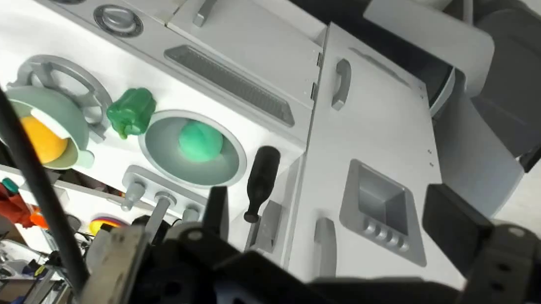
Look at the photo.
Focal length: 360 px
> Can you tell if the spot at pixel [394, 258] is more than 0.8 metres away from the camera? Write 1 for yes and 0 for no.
0
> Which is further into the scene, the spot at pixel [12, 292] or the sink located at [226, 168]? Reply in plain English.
the spot at pixel [12, 292]
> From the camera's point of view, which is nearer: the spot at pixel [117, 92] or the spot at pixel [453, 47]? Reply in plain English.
Closer: the spot at pixel [117, 92]
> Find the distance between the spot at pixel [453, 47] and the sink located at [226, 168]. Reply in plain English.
The distance is about 0.404 metres.
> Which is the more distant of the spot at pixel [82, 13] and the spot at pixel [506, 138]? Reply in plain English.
The spot at pixel [506, 138], by depth.
